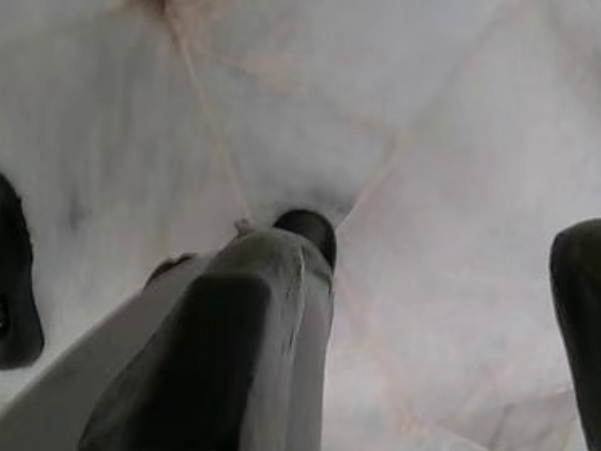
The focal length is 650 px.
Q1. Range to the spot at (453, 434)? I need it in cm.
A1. 62.2

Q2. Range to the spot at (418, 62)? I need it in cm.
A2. 60.1

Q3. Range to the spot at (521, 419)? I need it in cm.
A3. 61.6

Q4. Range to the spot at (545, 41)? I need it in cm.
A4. 59.2

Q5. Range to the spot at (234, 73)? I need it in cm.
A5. 61.5

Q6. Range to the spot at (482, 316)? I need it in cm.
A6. 61.2

